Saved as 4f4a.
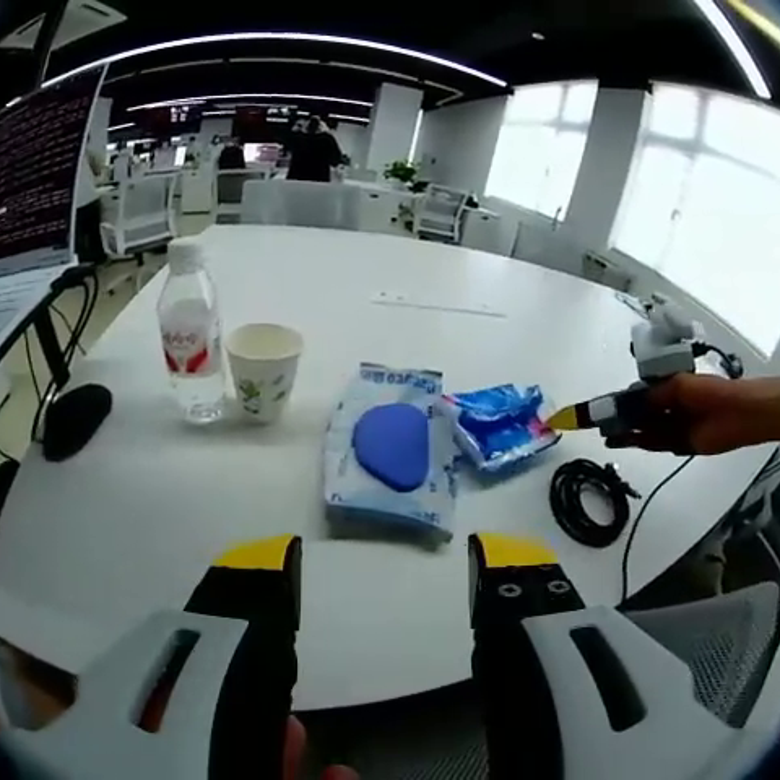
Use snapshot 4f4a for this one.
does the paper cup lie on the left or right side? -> left
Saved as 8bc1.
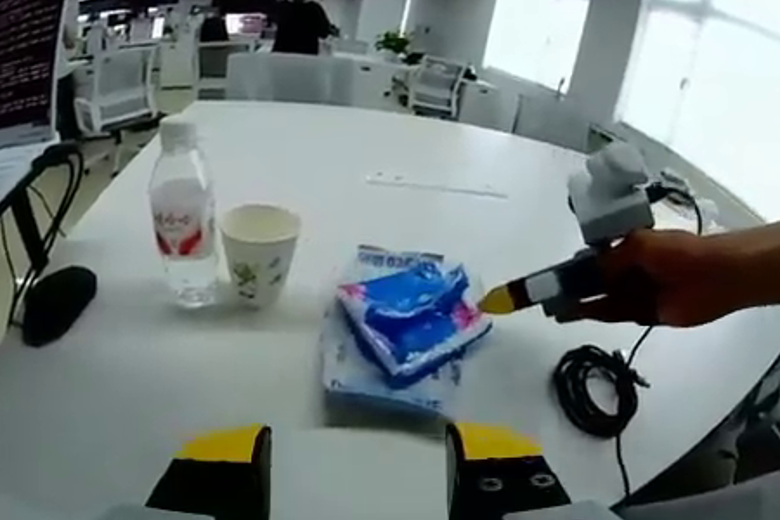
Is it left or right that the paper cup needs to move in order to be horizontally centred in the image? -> right
